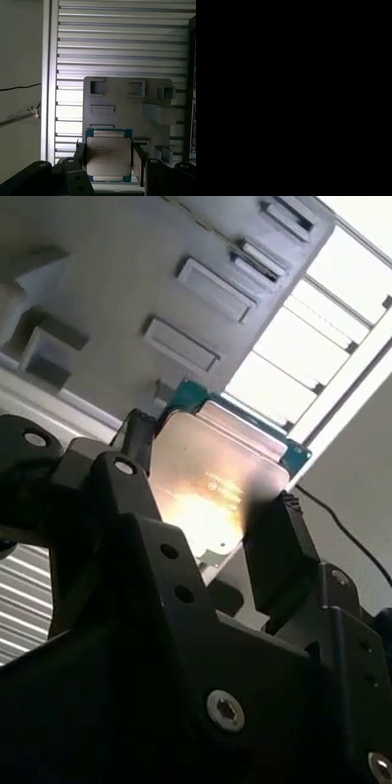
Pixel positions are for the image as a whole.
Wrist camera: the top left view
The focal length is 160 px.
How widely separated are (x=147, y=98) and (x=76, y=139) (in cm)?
20.3

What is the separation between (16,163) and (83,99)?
1180 mm

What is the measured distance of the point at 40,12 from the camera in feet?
4.066

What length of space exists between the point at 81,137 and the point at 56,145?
6.7 cm

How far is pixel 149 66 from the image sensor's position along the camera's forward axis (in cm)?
40.3

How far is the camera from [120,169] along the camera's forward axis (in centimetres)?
15.5

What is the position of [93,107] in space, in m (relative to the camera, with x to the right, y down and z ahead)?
(-0.010, 0.022, 0.388)

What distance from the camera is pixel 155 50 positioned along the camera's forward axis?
40.2cm

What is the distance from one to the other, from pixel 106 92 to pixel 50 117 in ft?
0.508

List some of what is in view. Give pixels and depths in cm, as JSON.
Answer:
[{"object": "cpu", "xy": [108, 157], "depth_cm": 15.5}]

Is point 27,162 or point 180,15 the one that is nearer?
point 180,15

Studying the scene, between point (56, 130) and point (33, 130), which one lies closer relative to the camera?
point (56, 130)

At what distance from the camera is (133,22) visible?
40.0 centimetres

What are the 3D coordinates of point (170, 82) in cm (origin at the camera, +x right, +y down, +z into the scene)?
(17.9, -3.8, 39.8)

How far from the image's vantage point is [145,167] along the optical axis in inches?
4.68

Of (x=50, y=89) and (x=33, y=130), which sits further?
(x=33, y=130)

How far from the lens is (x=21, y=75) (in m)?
1.250

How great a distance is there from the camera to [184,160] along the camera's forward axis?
39.8cm
